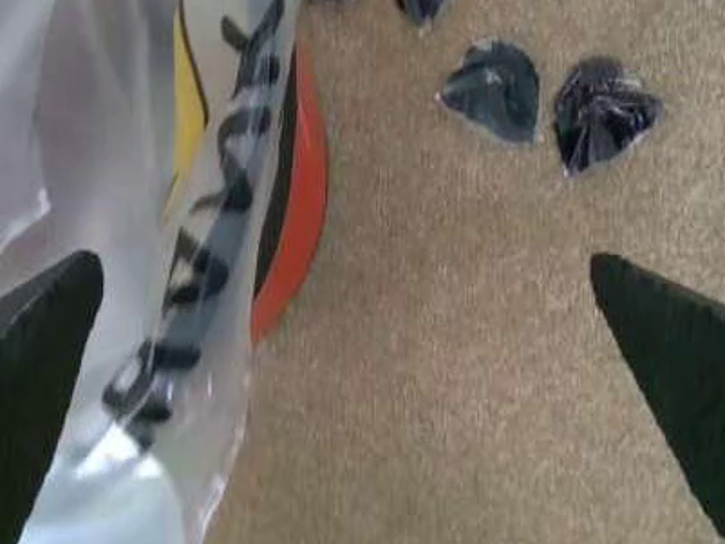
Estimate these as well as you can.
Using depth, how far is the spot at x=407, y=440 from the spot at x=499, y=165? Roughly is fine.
0.15 m
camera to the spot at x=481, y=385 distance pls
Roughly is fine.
0.39 m
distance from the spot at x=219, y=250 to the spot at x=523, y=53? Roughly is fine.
0.31 m
